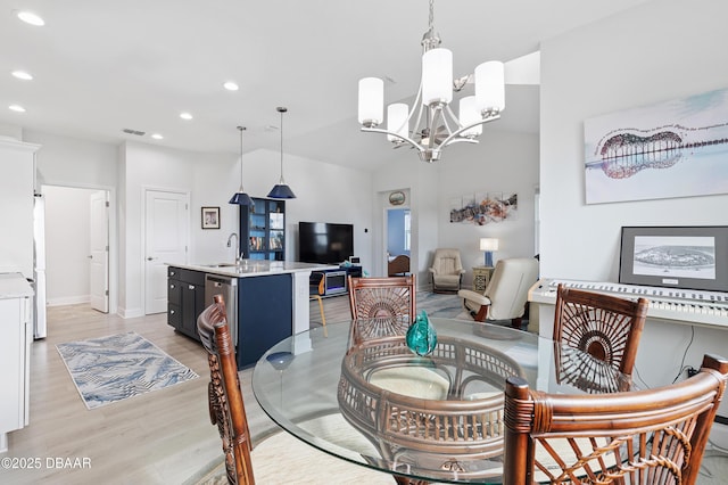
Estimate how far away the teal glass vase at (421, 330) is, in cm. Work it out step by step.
Endpoints: (422, 310), (422, 356)
Actual span: about 19.4 cm
Span in the image = 356 - 310 = 46 px
Focal length: about 340 px
Depth = focal length * actual span / span in the image = 340 * 19.4 / 46 = 143.4 cm
